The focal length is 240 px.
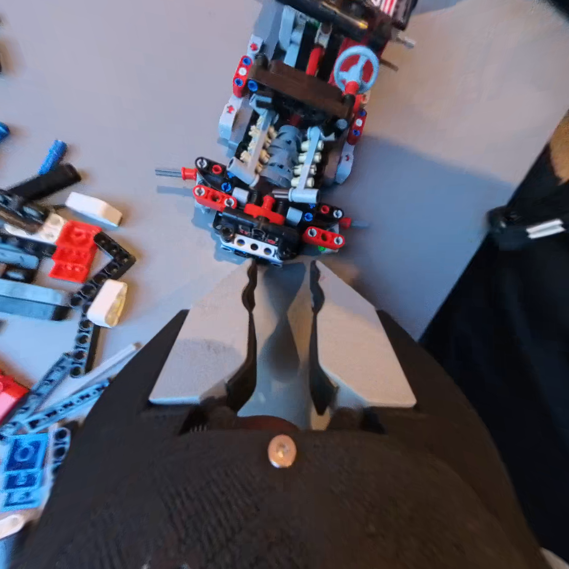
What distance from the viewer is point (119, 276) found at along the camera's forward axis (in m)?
0.14

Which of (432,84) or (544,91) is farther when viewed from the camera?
(544,91)

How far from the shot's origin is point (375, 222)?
0.18 m

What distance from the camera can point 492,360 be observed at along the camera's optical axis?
0.590 feet

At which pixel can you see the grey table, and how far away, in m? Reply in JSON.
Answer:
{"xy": [123, 77], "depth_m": 0.153}

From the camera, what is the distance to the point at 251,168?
0.13m

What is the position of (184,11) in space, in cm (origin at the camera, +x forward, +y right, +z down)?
(16.6, -6.9, -19.0)

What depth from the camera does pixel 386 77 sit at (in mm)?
194

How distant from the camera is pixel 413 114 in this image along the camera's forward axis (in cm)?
19.5

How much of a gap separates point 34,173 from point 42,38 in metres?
0.09

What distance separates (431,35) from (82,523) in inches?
13.79

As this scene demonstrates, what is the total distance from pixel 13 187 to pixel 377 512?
0.661 feet

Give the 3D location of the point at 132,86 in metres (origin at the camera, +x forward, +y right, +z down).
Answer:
(0.153, -0.098, -0.127)

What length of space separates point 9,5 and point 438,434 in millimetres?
300

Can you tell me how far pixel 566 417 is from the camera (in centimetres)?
13.9

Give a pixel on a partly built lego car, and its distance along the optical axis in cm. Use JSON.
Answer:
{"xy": [277, 160], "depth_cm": 13.2}

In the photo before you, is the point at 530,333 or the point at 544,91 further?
the point at 544,91

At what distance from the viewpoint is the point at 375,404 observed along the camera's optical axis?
0.06m

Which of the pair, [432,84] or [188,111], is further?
[432,84]
